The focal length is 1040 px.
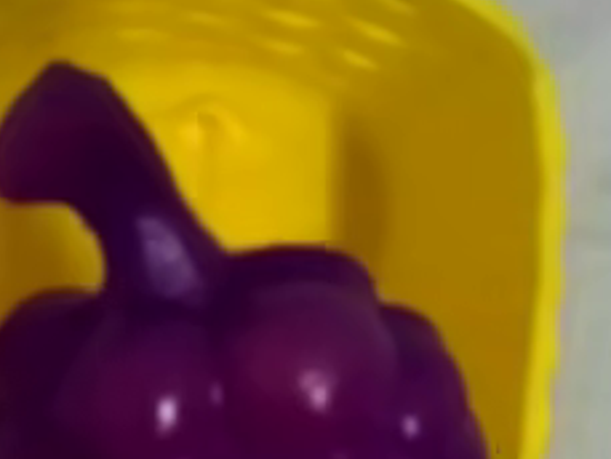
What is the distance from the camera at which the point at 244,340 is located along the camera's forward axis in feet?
0.34

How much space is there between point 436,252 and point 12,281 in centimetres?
13.7

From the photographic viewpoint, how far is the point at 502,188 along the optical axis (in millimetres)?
275

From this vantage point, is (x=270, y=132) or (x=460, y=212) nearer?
(x=460, y=212)

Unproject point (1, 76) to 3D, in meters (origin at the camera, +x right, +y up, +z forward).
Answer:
(-0.093, 0.048, 0.308)

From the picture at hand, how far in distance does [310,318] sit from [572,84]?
293 mm

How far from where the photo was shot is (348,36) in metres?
0.31

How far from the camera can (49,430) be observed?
0.334 ft

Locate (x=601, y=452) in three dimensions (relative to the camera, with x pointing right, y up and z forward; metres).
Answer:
(0.110, -0.080, 0.362)

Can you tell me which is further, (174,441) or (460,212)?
(460,212)

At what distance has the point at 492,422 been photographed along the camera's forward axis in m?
0.27

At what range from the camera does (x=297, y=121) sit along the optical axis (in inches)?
14.01

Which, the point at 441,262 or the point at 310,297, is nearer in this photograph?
the point at 310,297

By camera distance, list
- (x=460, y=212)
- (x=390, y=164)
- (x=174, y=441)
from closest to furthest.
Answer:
(x=174, y=441) < (x=460, y=212) < (x=390, y=164)

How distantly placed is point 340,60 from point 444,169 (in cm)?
5.1

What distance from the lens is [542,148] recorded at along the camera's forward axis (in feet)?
0.83

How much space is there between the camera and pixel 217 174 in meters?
0.35

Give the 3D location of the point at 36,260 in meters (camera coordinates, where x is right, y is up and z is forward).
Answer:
(-0.087, -0.010, 0.328)

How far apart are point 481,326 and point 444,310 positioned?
0.03m

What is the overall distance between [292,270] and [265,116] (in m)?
0.25

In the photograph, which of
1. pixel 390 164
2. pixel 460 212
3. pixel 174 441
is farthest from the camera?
pixel 390 164

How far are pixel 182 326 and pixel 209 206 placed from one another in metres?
0.25

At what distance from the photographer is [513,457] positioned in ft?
0.83
